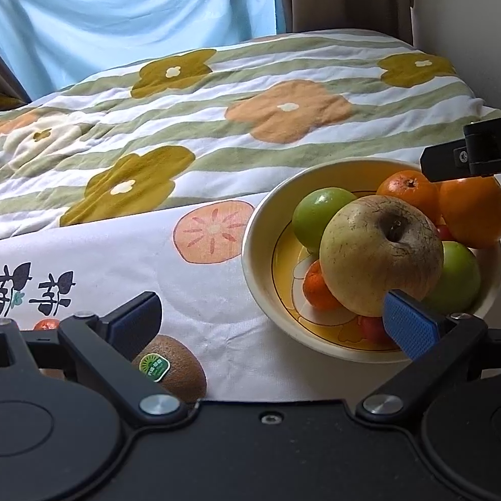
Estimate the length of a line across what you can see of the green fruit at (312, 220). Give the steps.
Actual size ≈ 5.1 cm
Opposite edges: (298, 240), (336, 187)
Size in the image = √((336 − 298)² + (240 − 187)²) = 65 px
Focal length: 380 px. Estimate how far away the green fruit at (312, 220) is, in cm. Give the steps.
Distance from the camera = focal length × actual size / size in the image = 380 × 5.1 / 65 = 29.8 cm
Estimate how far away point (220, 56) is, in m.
1.125
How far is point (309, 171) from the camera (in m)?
0.343
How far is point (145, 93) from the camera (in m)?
1.059
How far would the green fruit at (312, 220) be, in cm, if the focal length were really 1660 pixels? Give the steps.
Distance from the camera = focal length × actual size / size in the image = 1660 × 5.1 / 65 = 130.2 cm
